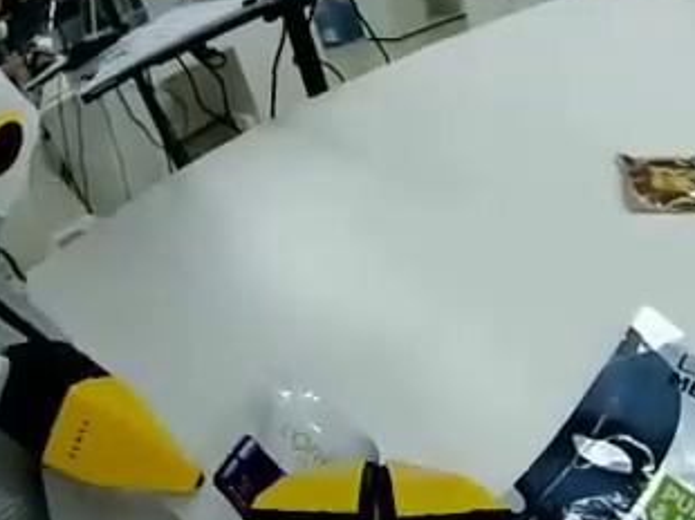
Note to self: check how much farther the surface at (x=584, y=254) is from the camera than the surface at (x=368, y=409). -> ~3.1 centimeters
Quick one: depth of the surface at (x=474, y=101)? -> ~39.3 centimeters
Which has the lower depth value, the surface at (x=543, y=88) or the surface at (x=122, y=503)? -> The surface at (x=122, y=503)
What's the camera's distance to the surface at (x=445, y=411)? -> ~17.3 centimeters
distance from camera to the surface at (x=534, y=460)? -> ~14.3 centimeters
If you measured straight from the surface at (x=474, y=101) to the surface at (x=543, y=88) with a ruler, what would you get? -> ~6.7 centimeters
